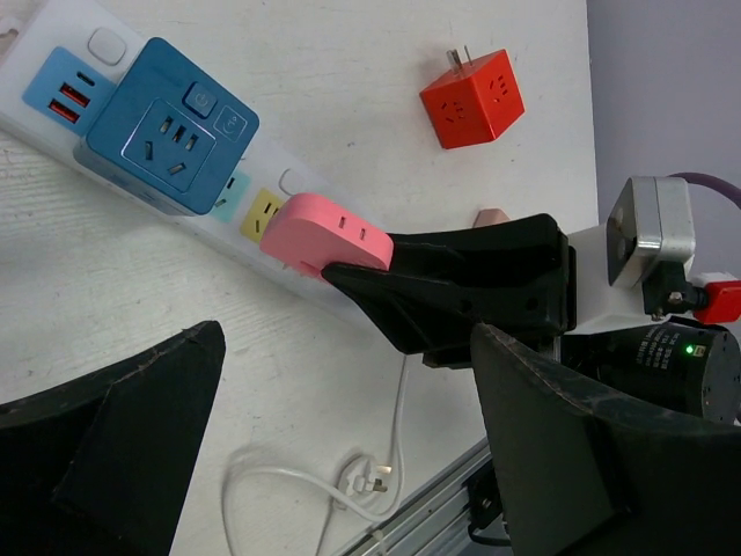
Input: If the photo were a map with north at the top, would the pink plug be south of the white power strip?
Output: yes
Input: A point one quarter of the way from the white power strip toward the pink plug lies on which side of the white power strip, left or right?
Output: right
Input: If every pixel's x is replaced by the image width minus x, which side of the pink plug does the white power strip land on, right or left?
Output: right
